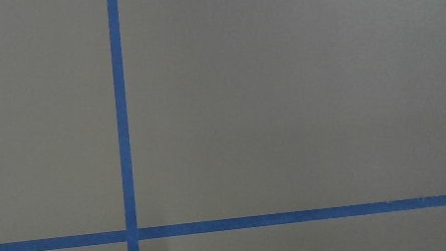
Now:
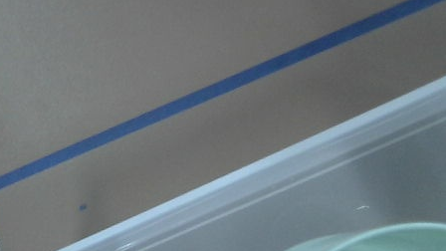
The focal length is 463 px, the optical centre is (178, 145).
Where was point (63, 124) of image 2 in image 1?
out of view
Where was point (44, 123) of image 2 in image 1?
out of view
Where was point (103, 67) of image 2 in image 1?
out of view
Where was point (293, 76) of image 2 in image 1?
out of view
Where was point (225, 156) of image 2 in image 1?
out of view
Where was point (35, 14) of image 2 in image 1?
out of view
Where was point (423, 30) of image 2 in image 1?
out of view
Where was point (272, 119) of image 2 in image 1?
out of view
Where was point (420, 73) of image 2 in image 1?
out of view
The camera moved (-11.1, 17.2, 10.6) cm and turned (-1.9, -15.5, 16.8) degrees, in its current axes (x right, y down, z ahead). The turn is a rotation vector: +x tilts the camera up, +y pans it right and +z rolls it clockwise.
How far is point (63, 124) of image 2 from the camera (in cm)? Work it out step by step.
Match in image 1: out of view, so can't triangulate
Depth by eye ≈ 36.5 cm
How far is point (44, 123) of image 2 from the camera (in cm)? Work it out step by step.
Match in image 1: out of view, so can't triangulate
Depth by eye ≈ 36.9 cm
